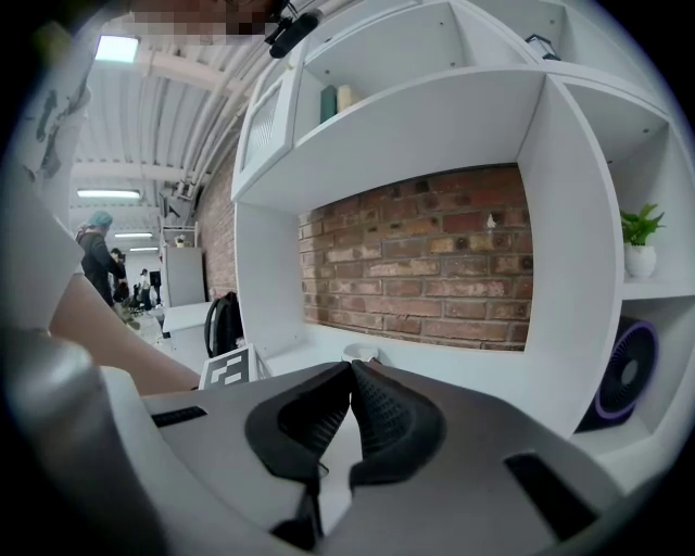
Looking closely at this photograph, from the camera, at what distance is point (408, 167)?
0.336 metres

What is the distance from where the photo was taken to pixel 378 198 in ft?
1.676

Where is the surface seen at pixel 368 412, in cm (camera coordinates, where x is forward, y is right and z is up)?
(8.2, 1.1, -7.9)

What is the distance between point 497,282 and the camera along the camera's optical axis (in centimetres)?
34.9

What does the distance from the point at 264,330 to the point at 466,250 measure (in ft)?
2.199

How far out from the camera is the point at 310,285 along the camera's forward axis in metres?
0.727

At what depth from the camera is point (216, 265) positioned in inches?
63.08

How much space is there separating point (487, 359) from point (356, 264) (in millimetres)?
477

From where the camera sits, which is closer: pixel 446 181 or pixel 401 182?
pixel 446 181

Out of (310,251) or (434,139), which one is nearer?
(434,139)

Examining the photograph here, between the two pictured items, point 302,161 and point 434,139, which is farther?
point 302,161

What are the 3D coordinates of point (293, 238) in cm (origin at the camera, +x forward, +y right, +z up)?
(61.4, -22.0, 16.0)

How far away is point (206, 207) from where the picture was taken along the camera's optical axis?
188.0 centimetres

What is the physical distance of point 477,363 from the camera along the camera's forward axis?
0.308m

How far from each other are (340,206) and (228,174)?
1.662 metres

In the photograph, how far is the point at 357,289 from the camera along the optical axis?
1.928 feet

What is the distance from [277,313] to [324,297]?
0.205 metres

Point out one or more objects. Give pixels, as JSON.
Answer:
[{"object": "small plant", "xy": [640, 235]}]
